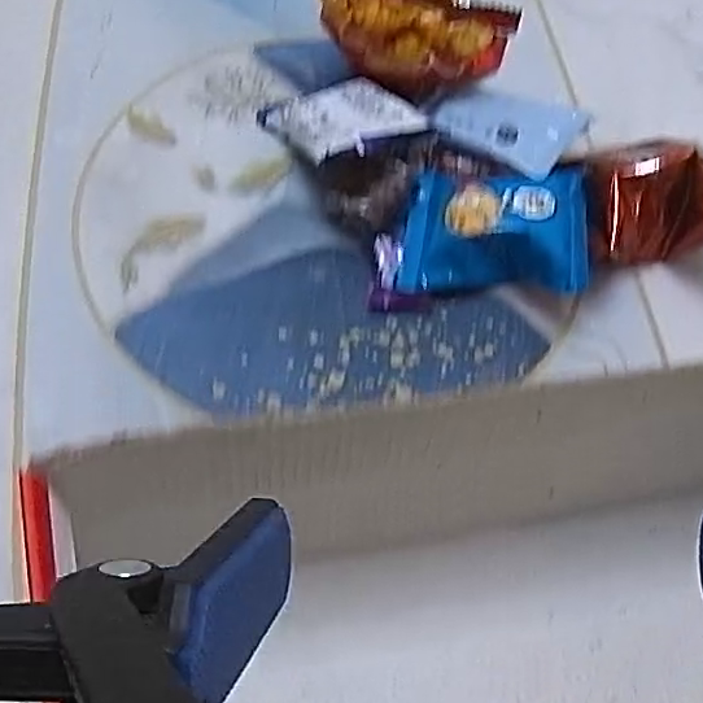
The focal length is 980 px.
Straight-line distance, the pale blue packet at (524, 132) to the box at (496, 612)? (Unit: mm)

232 mm

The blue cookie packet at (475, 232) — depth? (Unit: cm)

43.3 cm

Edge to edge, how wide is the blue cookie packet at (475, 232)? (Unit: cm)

5.0 cm

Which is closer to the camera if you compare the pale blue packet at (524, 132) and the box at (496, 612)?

the box

